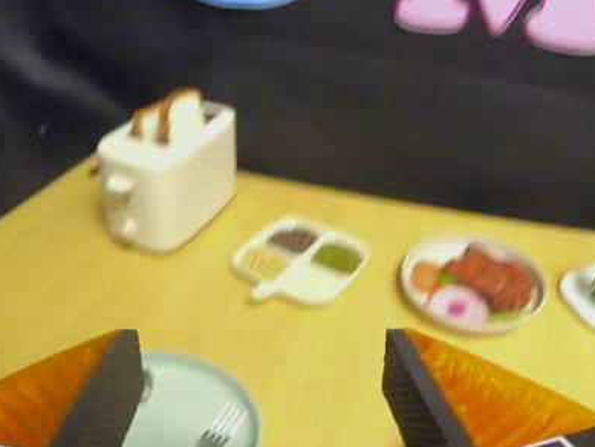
Query: Is the spot at column 91, row 152 or the spot at column 360, row 35 the nearer one?
Result: spot at column 360, row 35
Query: How much distance separates the camera from the spot at column 344, row 326 (inches)? Number only.
Result: 23.4
Query: What's the distance from my viewpoint to the spot at column 563, row 363 (inches)? Number only.
Result: 20.2
Query: Camera-to-spot at column 120, row 322 range (inches)? Number only.
Result: 22.5
Query: What's the camera's distance to the spot at column 42, row 268 (inches)? Number only.
Result: 25.3
